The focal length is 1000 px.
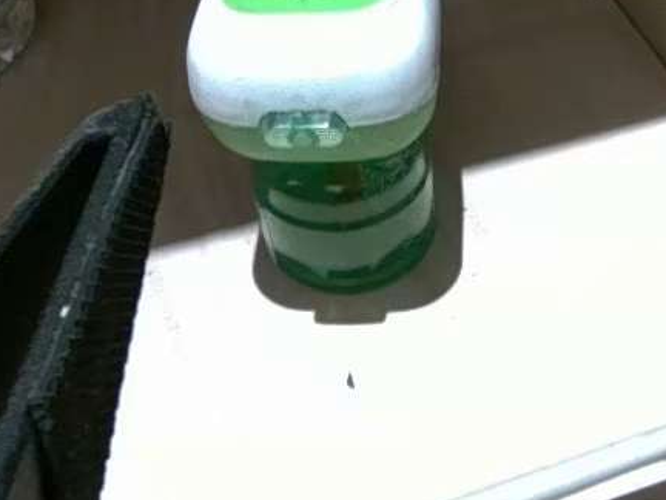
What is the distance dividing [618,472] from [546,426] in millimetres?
18

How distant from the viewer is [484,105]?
285mm

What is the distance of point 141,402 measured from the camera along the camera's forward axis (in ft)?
0.79

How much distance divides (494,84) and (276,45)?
119 mm

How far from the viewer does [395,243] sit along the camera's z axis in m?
0.24

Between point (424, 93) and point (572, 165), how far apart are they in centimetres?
8.7

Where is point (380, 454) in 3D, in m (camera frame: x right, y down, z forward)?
(0.010, 0.044, 0.219)

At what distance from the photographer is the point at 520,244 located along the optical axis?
9.94 inches

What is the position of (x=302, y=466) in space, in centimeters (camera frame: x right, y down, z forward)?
(-0.6, 4.7, 22.1)

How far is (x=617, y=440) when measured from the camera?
21.1 centimetres

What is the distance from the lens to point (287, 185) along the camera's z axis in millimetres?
213

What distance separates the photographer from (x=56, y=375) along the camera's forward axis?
0.271 ft

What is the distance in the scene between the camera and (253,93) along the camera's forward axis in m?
0.19

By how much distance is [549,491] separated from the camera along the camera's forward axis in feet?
0.67

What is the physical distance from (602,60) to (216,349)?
0.14 metres

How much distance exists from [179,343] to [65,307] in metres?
0.16

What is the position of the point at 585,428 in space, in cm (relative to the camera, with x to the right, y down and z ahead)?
(5.4, 3.8, 21.4)

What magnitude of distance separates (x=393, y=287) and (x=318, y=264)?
2.3 centimetres
